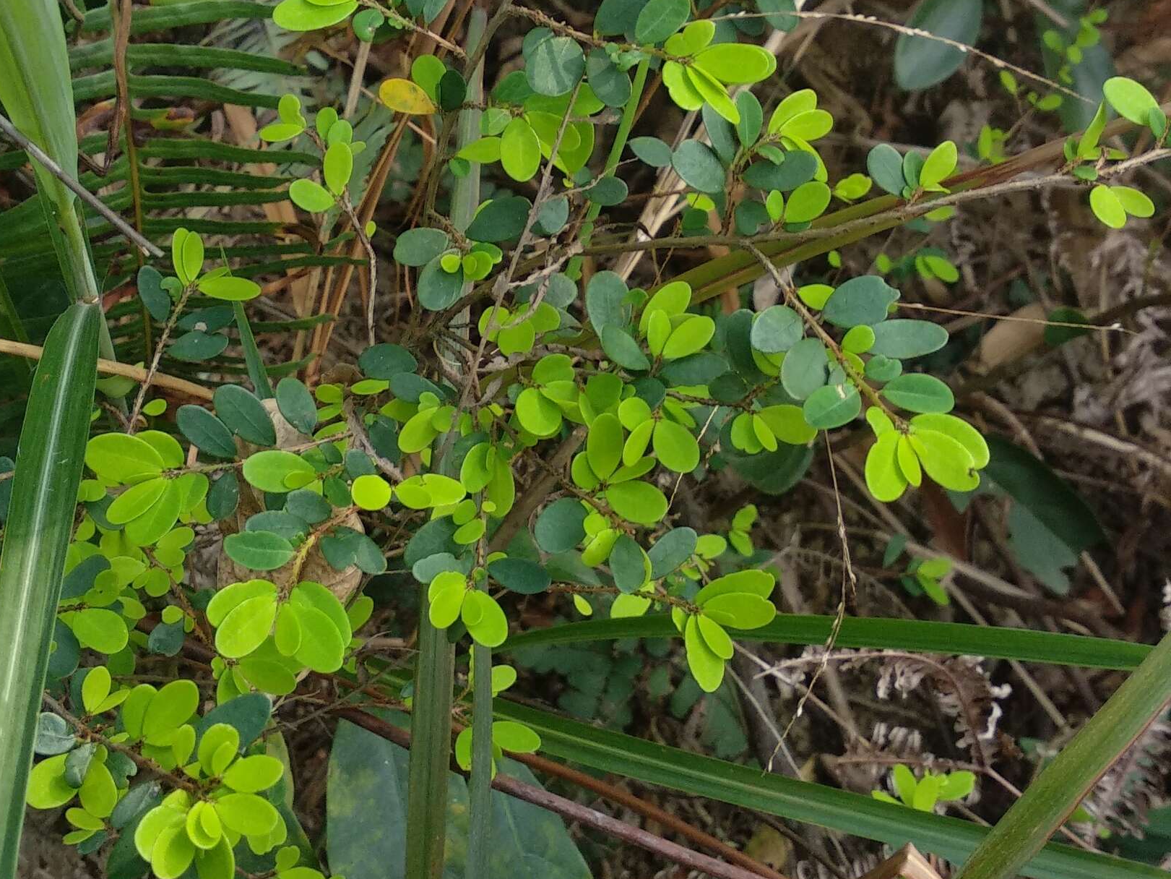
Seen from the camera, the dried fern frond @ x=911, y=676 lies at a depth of 0.396 metres.
